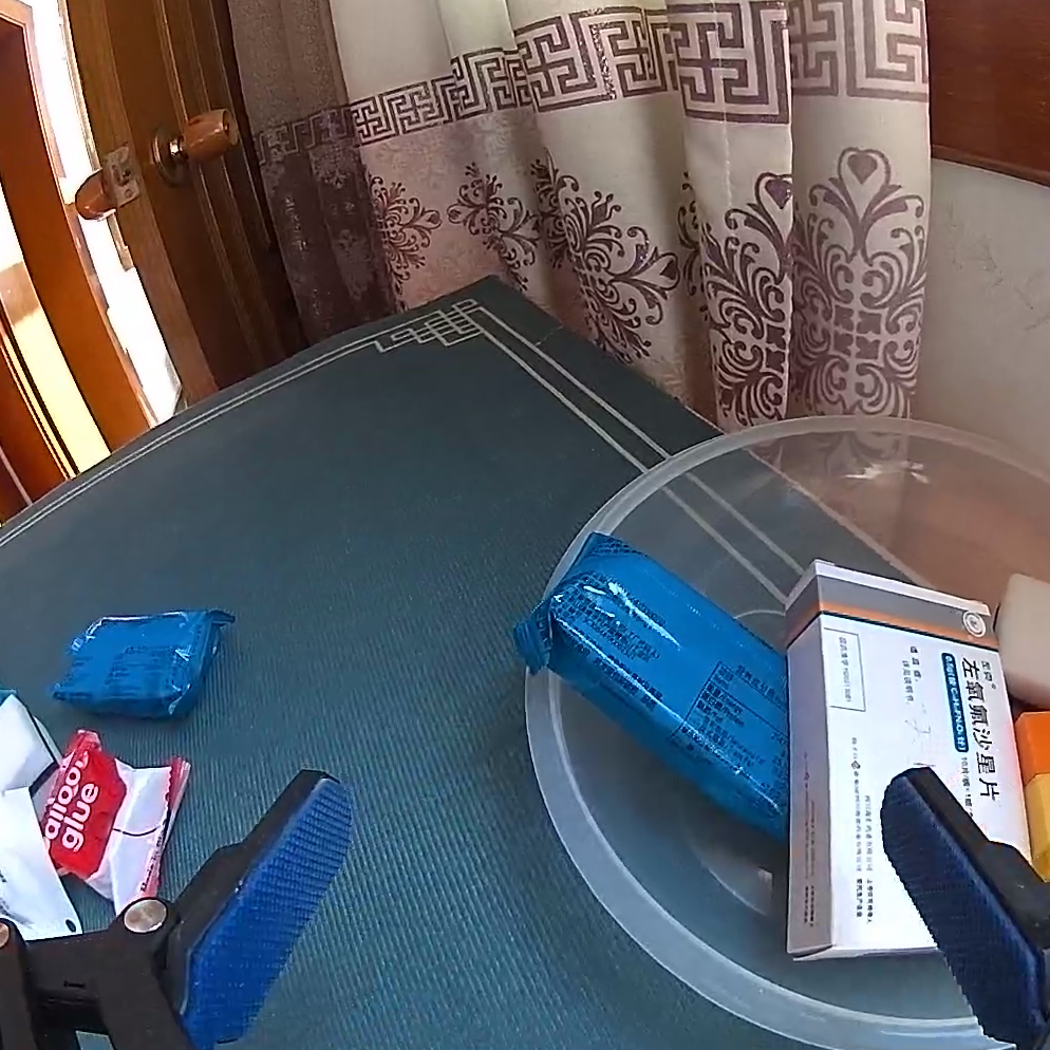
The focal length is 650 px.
(1) To set a cup at the far left of the pair in the image, next to which object should it go, the red glue sachet seen at <107, 819> or the blue packet seen at <629, 637>?
Solution: the red glue sachet
(2) Consider two statements: the blue packet seen at <629, 637> is to the right of the red glue sachet seen at <107, 819>, and the blue packet seen at <629, 637> is to the left of the red glue sachet seen at <107, 819>. Which statement fails, the first claim or the second claim?
Solution: the second claim
(3) Would the white medicine box seen at <893, 671> mostly fit inside a crop of the image's right half?
Solution: yes
